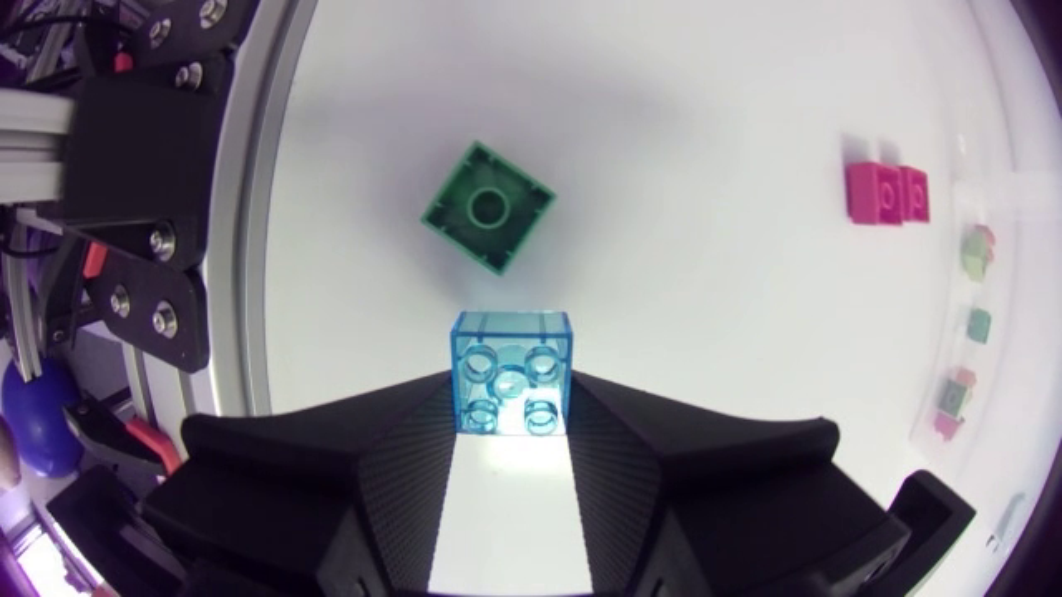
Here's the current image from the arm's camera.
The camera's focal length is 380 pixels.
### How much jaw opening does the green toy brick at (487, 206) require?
32 mm.

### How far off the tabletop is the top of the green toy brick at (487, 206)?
21 mm.

